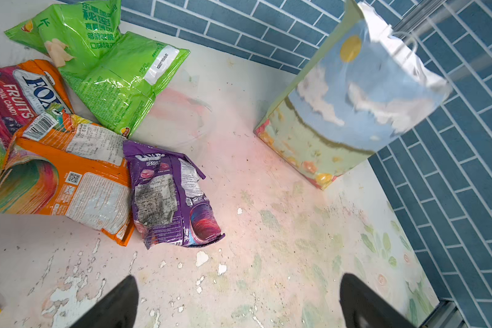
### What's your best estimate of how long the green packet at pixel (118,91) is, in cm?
13.1 centimetres

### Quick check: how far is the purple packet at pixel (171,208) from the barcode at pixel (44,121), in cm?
17.0 centimetres

